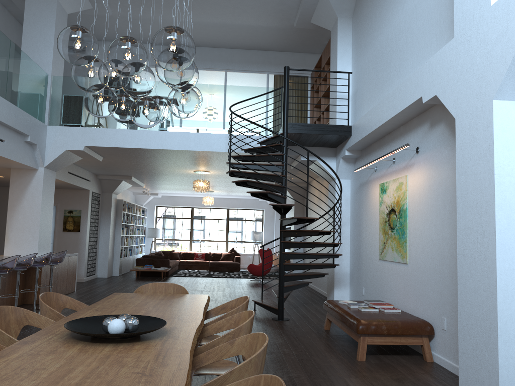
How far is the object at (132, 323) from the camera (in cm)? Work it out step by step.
Endpoints: (132, 316), (132, 332)
Real size: about 9.5 cm
Apparent size = 332 - 316 = 16 px
Focal length: about 450 px
Distance = focal length * real size / apparent size = 450 * 9.5 / 16 = 267.2 cm
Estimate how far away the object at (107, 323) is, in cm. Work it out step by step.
Endpoints: (113, 316), (105, 332)
Real size: about 11.2 cm
Apparent size = sqrt((113 - 105)^2 + (332 - 316)^2) = 18 px
Distance = focal length * real size / apparent size = 450 * 11.2 / 18 = 280.0 cm
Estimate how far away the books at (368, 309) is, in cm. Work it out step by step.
Endpoints: (358, 308), (378, 309)
Real size: about 27.3 cm
Apparent size = sqrt((378 - 358)^2 + (309 - 308)^2) = 20 px
Distance = focal length * real size / apparent size = 450 * 27.3 / 20 = 614.2 cm
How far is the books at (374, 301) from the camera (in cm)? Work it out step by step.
Endpoints: (363, 301), (385, 302)
Real size: about 32.1 cm
Apparent size = sqrt((385 - 363)^2 + (302 - 301)^2) = 22 px
Distance = focal length * real size / apparent size = 450 * 32.1 / 22 = 656.6 cm
